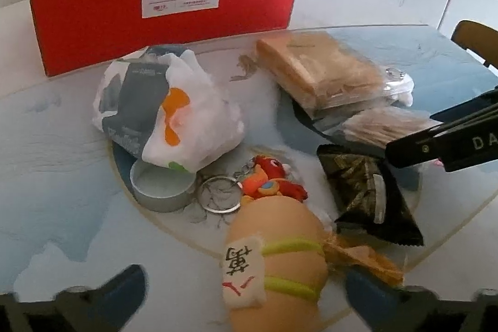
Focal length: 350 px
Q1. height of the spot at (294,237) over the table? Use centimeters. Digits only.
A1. 4.8

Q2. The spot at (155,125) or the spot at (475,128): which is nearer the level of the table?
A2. spot at (155,125)

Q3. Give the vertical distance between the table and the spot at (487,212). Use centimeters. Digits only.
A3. 0.0

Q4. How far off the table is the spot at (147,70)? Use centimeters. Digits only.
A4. 5.3

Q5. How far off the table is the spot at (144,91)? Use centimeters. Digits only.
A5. 4.6

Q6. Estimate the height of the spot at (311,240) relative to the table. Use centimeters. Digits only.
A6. 4.7

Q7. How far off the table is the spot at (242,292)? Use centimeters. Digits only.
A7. 4.1

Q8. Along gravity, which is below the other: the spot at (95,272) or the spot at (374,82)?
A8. spot at (95,272)

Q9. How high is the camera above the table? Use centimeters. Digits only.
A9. 16.9

